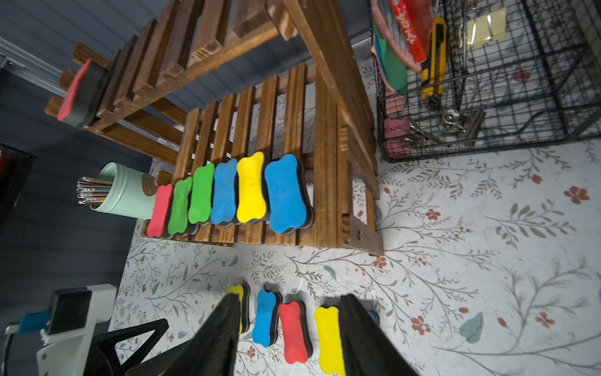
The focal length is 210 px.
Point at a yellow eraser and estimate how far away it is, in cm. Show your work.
Pixel: (251, 199)
Edges: (251, 155), (251, 220)
Size in the image = 220 - 155 = 65 px
Physical size ≈ 6.9 cm
Distance = focal length · physical size / size in the image = 210 · 6.9 / 65 = 22.3 cm
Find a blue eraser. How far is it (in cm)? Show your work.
Pixel: (226, 170)
Edges: (223, 224), (224, 163)
Size in the image = √((224 - 223)² + (224 - 163)²) = 61 px
Physical size ≈ 7.2 cm
Distance = focal length · physical size / size in the image = 210 · 7.2 / 61 = 24.8 cm
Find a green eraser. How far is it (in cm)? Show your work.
Pixel: (199, 213)
Edges: (198, 222), (205, 165)
Size in the image = √((205 - 198)² + (222 - 165)²) = 57 px
Physical size ≈ 7.0 cm
Distance = focal length · physical size / size in the image = 210 · 7.0 / 57 = 25.8 cm
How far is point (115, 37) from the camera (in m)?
0.467
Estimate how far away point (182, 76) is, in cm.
17.2
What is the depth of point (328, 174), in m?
0.207
